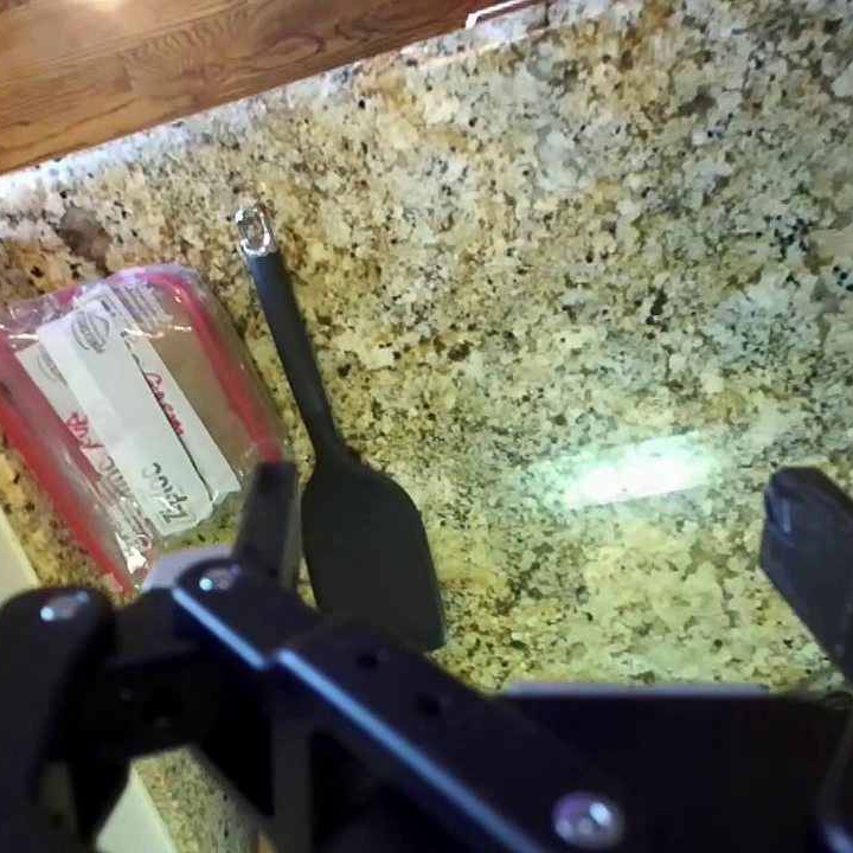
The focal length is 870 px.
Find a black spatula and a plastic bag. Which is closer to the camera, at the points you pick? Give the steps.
Black spatula: pixel (367, 558), depth ≈ 64.7 cm
Plastic bag: pixel (104, 365), depth ≈ 54.6 cm
Depths: 54.6 < 64.7
Closer: plastic bag
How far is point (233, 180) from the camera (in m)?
0.54
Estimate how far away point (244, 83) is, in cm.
159.5
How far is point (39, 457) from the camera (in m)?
0.56
